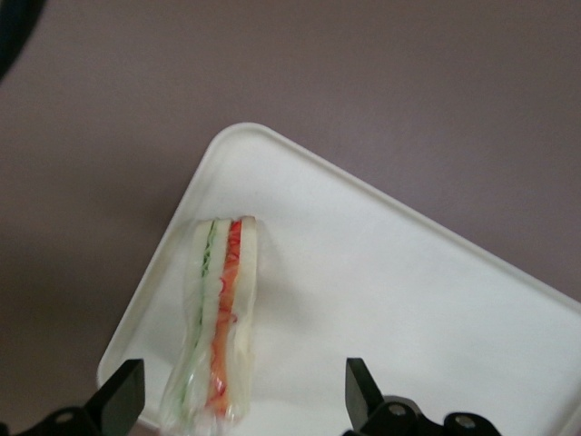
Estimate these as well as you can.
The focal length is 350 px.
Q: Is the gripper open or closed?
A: The gripper is open.
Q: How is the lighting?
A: Dim, with soft shadows
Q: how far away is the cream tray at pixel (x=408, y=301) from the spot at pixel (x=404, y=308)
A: 0.3 inches
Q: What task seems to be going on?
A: Picking up or placing a wrapped sandwich
